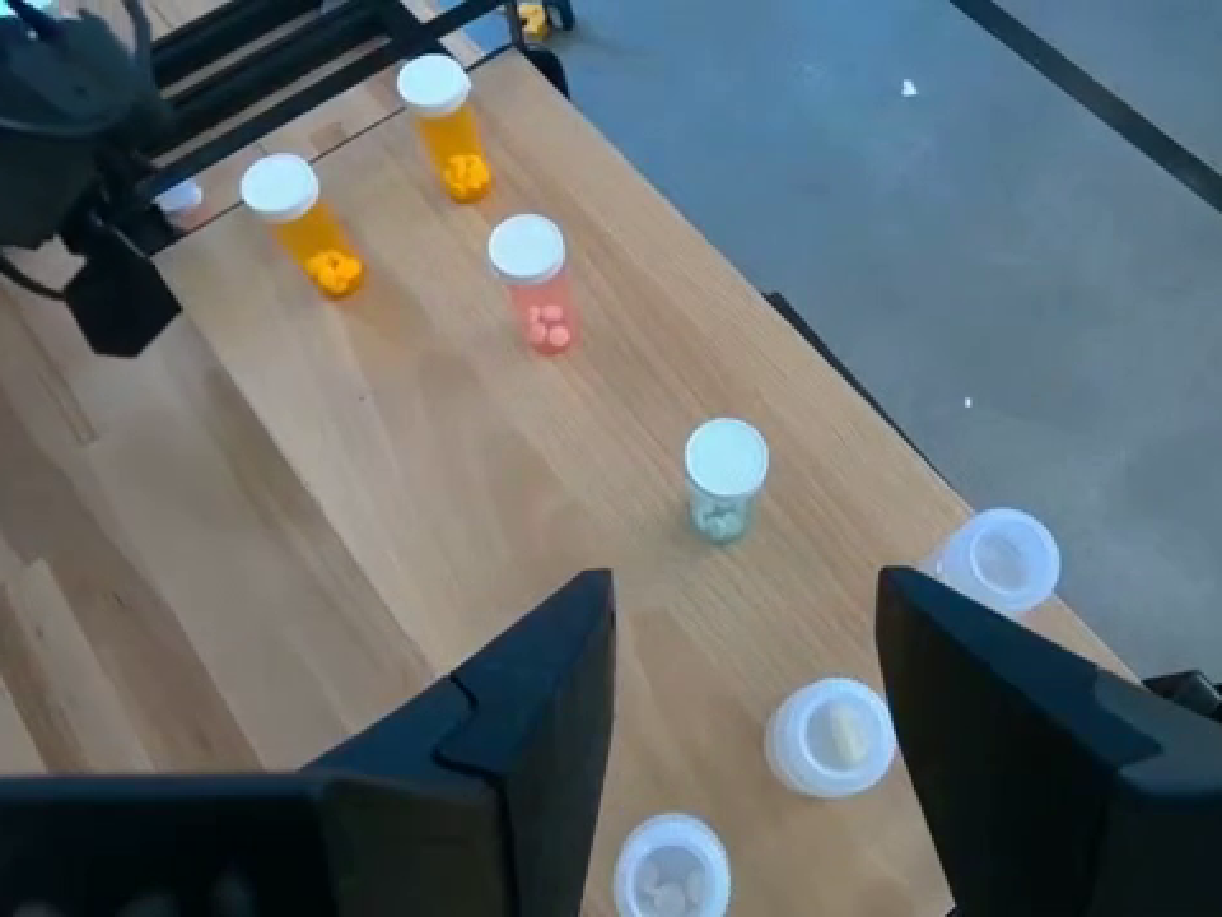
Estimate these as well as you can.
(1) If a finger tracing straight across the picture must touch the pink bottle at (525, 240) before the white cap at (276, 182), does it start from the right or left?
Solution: Right
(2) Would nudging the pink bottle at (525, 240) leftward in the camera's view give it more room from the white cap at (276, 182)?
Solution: No
